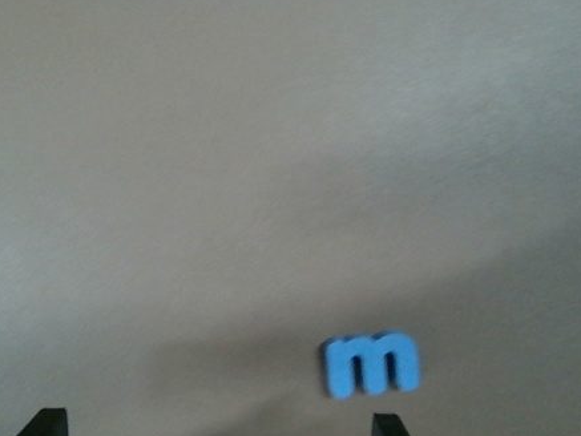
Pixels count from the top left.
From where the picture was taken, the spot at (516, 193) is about 223 millimeters away.
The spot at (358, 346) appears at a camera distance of 209 millimeters.
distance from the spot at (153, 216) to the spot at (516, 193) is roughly 152 millimeters
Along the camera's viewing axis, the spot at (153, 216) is 209 millimeters out.
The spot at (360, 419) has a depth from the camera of 216 millimeters.
